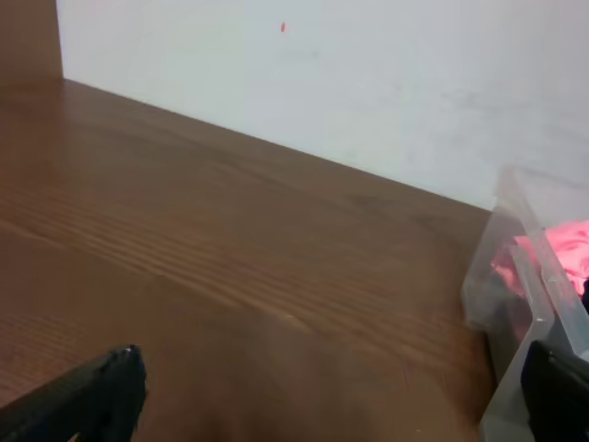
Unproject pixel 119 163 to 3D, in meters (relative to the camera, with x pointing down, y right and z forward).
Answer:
(-0.067, -0.206, 0.486)

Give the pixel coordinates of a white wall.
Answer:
(422, 85)

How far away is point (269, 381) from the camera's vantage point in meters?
0.28

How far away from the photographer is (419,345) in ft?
1.10

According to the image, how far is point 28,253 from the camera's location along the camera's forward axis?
337 mm

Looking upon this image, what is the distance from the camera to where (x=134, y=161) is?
1.639ft

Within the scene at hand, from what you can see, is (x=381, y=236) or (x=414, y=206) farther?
(x=414, y=206)

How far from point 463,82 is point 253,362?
1.524ft

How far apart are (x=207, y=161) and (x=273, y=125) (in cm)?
14.7

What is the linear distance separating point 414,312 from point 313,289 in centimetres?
9.8

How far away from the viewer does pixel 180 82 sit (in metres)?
0.65

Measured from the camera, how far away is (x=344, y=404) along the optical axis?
0.28 meters

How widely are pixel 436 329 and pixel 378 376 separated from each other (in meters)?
0.09

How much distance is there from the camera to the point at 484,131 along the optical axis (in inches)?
21.89

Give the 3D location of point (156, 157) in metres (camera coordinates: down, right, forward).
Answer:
(-0.080, -0.174, 0.520)

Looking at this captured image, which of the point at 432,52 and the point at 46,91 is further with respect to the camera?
the point at 46,91

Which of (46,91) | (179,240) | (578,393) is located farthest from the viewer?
(46,91)

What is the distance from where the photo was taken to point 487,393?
306mm
